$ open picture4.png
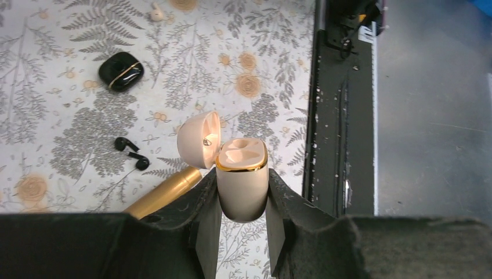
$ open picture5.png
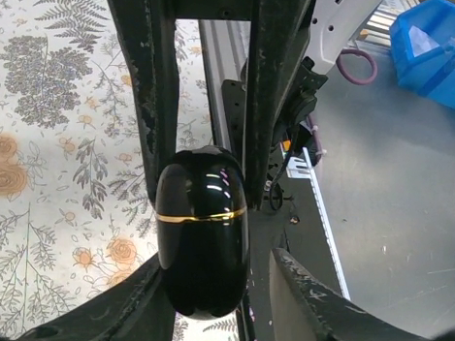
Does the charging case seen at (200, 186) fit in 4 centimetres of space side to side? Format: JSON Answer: {"answer": true}
